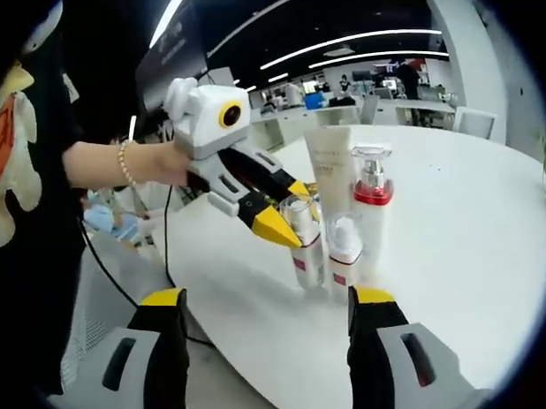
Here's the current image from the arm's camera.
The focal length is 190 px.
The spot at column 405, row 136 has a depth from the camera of 633 mm.
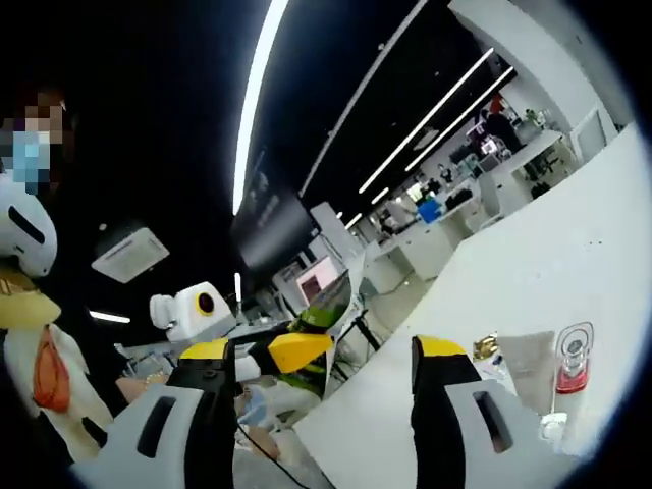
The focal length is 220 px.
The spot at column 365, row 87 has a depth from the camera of 2240 mm.
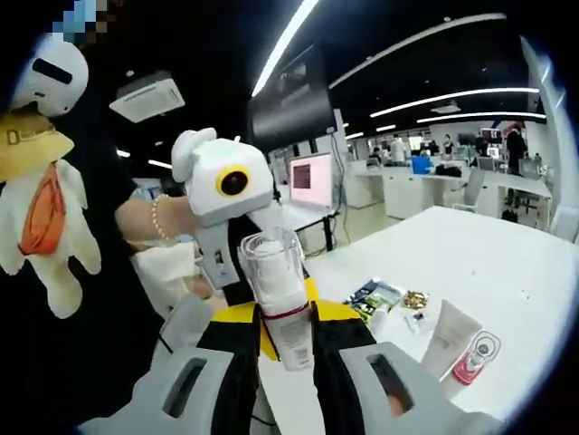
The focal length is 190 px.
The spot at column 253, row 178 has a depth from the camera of 155 mm.
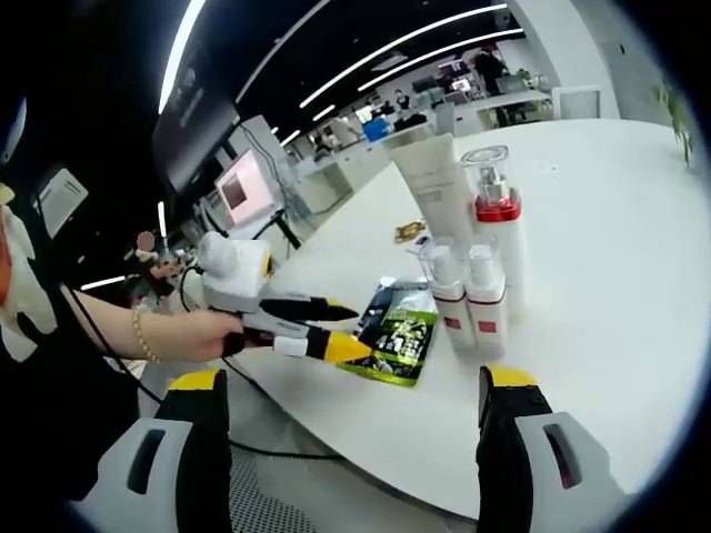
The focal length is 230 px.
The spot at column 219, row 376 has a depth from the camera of 89 mm.
